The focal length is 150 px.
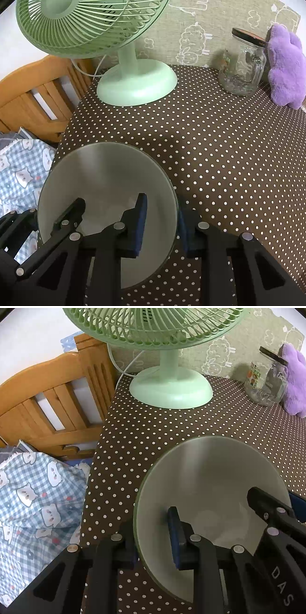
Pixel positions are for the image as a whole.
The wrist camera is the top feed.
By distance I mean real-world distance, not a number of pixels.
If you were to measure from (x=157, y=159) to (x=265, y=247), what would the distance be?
19.7 centimetres

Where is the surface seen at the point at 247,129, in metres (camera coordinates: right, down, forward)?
(0.162, -0.043, 0.209)

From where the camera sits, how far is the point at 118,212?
0.149 metres

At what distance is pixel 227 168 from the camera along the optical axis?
17.8cm

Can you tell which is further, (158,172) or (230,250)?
(158,172)

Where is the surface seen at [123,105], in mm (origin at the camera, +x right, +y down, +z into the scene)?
(-54, -85, 248)

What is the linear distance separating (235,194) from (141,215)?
5.28 inches

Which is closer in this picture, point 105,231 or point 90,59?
point 105,231

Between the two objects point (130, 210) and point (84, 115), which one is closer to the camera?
point (130, 210)

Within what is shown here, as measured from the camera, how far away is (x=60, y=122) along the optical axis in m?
0.516

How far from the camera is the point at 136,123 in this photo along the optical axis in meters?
0.226

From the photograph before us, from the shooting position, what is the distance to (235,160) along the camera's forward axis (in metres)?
0.182

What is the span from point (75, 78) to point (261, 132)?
0.463 m

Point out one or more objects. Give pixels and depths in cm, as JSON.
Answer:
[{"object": "counter", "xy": [232, 153], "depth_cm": 18.8}]

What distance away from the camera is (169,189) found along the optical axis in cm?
10.2

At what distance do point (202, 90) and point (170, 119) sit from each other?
0.367ft

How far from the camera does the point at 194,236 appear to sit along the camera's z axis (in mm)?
68

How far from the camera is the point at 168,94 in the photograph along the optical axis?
258 mm
